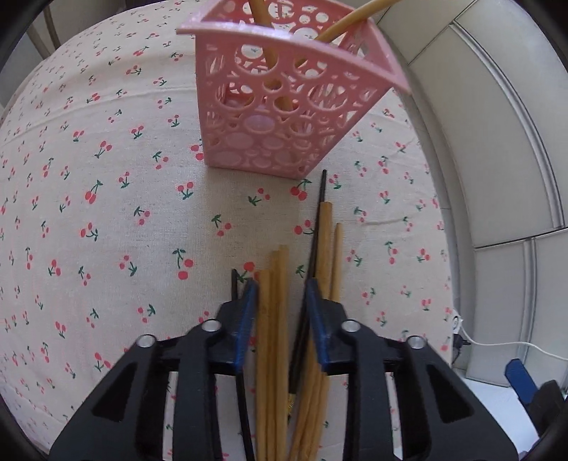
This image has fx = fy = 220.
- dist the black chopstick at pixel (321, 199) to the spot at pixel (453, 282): 63.8 centimetres
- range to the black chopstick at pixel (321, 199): 13.4 centimetres
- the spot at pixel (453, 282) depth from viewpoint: 50.4 centimetres
